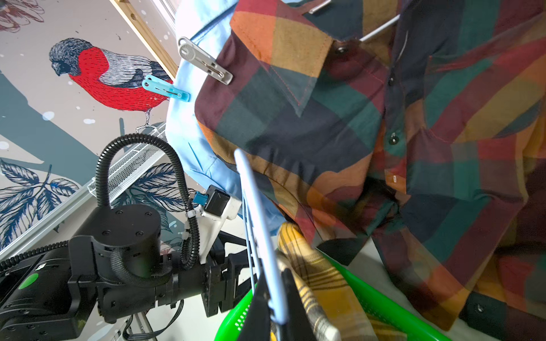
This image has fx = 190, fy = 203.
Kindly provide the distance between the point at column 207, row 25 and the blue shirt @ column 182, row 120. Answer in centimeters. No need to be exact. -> Close to 13 centimeters.
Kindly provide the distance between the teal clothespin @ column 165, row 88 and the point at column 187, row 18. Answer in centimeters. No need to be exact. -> Close to 9 centimeters.
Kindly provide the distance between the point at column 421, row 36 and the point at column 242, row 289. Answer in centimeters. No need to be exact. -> Close to 37 centimeters.
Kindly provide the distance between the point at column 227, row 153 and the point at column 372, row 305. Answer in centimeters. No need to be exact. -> Close to 30 centimeters.
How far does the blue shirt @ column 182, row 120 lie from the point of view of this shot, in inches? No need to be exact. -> 11 inches, roughly.
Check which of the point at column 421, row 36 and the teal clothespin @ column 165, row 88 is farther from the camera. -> Looks like the teal clothespin @ column 165, row 88.
